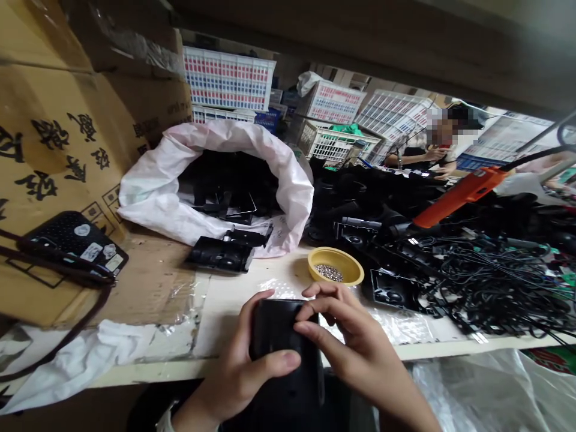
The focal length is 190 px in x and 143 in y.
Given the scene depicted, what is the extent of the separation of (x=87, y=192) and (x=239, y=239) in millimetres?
277

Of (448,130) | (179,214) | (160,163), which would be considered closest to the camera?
(160,163)

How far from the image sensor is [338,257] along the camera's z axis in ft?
1.325

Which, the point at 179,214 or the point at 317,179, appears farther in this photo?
the point at 317,179

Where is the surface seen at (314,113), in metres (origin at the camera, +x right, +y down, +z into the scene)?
(0.290, -1.519, 2.133)

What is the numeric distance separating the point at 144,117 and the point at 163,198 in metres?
0.237

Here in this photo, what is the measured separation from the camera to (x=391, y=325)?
1.146 feet

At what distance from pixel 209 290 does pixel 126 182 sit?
0.961 ft

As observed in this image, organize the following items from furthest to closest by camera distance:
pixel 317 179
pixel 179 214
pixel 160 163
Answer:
pixel 317 179, pixel 179 214, pixel 160 163

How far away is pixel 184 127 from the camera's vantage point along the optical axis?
0.304 m

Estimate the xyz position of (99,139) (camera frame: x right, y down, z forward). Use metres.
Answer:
(-0.276, -0.149, 0.252)

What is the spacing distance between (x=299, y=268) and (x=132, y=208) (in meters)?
0.356

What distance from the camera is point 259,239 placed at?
0.427m

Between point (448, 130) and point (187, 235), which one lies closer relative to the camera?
point (187, 235)

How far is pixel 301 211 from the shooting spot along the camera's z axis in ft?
1.302

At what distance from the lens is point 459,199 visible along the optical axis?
1.140 ft

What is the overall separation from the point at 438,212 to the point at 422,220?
1.29 inches

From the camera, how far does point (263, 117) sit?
2.850 m

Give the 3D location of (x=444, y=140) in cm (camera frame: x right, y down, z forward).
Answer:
(94.0, -60.9, 123.3)

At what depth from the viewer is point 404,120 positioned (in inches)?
66.46

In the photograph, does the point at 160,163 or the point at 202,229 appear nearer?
the point at 160,163

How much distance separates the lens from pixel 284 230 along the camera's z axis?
0.471 m

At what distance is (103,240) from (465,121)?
6.112 ft
